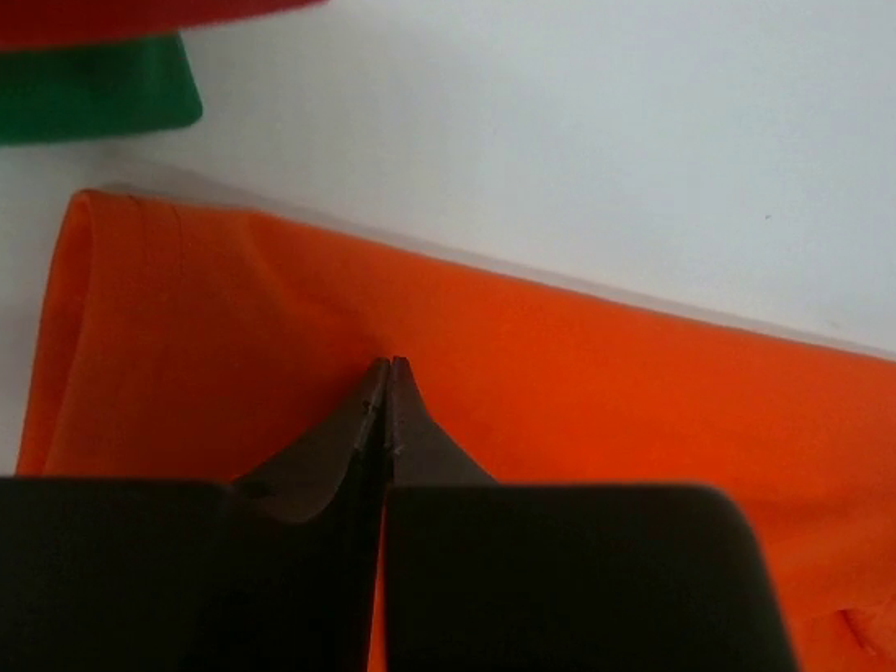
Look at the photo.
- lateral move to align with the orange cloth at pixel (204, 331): Left by 3.6 cm
